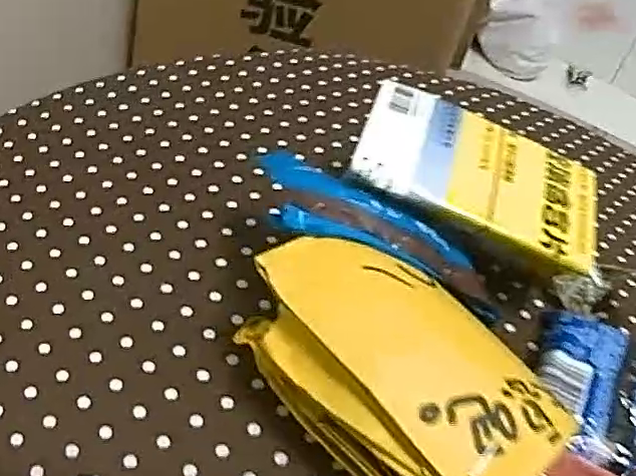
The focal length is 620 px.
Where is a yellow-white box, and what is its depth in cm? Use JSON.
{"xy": [489, 177], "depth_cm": 21.6}
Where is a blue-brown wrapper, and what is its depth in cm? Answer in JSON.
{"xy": [358, 227], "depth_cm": 17.9}
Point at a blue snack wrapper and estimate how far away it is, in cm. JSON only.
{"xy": [599, 378], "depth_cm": 20.6}
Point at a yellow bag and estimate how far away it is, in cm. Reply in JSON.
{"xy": [408, 378], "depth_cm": 15.1}
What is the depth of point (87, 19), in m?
0.699
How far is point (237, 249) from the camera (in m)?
0.226
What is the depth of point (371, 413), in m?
0.148
